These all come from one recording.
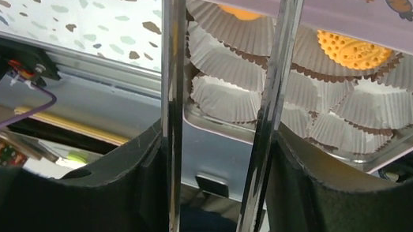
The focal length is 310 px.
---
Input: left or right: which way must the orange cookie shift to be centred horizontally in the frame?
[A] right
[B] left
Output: B
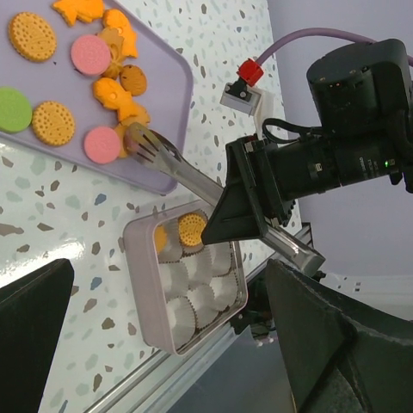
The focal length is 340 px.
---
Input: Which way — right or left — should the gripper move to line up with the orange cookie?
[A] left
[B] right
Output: A
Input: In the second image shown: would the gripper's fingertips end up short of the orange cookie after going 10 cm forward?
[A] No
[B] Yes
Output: B
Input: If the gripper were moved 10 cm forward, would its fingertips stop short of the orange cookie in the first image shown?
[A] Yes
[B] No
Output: B
